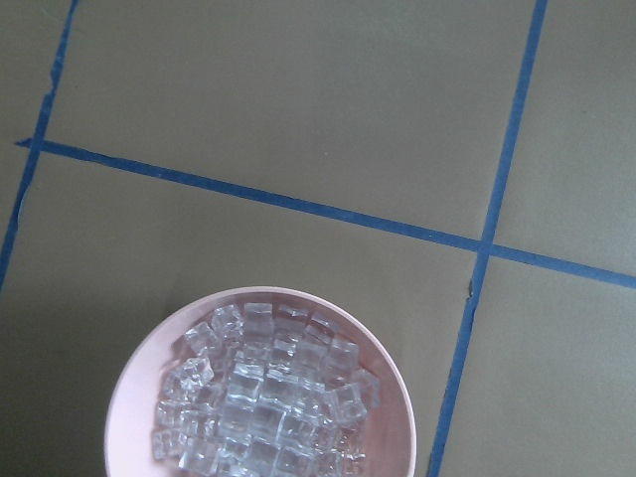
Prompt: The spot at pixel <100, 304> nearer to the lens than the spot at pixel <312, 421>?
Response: No.

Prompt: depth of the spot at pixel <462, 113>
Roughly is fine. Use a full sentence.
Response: The spot at pixel <462, 113> is at a depth of 40 cm.

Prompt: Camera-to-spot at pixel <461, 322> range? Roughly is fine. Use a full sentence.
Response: The spot at pixel <461, 322> lies at roughly 39 cm from the camera.

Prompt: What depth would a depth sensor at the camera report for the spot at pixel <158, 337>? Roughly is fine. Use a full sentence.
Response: The distance from the camera to the spot at pixel <158, 337> is 31 cm.

